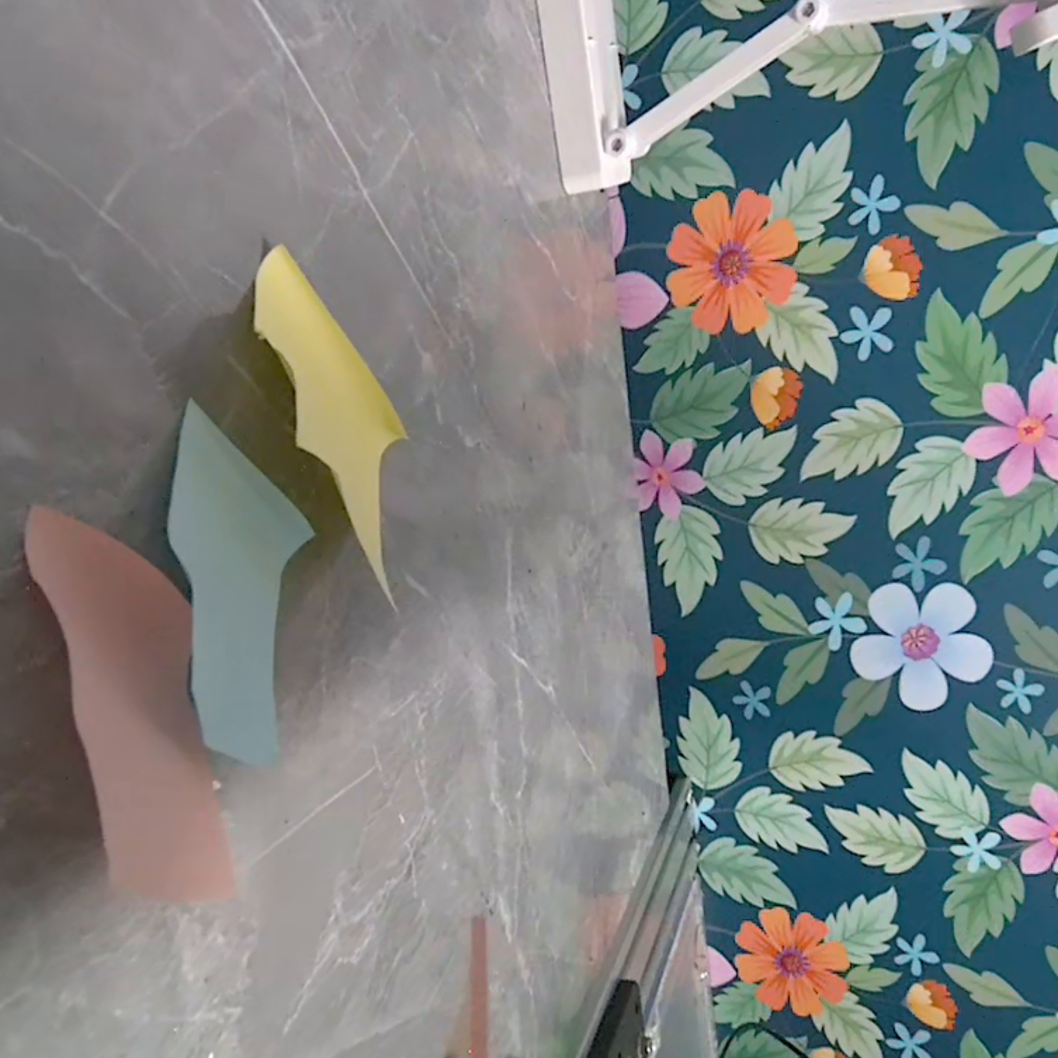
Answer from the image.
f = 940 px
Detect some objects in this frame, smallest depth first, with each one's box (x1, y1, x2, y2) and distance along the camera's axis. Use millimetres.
- pink paper piece: [25, 507, 236, 903]; 208 mm
- blue paper piece: [169, 403, 313, 764]; 242 mm
- yellow paper piece: [254, 246, 406, 599]; 289 mm

